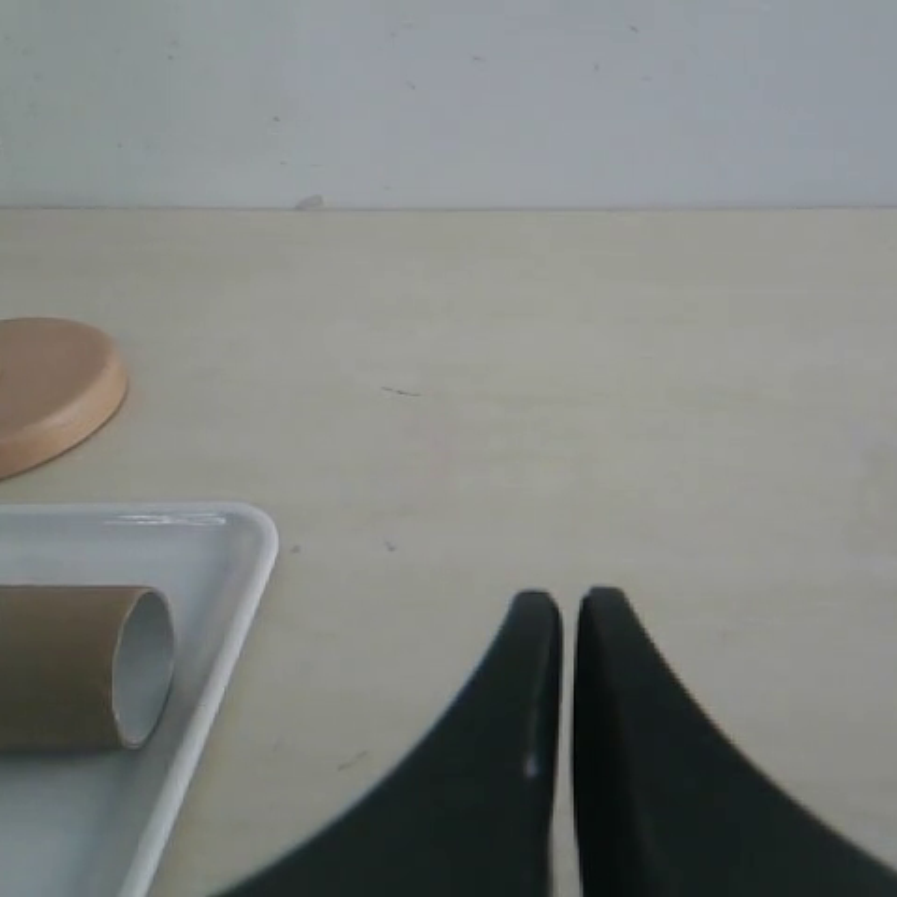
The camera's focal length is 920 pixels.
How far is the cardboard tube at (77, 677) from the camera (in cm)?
28.6
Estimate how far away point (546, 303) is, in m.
0.56
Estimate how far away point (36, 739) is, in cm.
29.5
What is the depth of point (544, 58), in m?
0.61
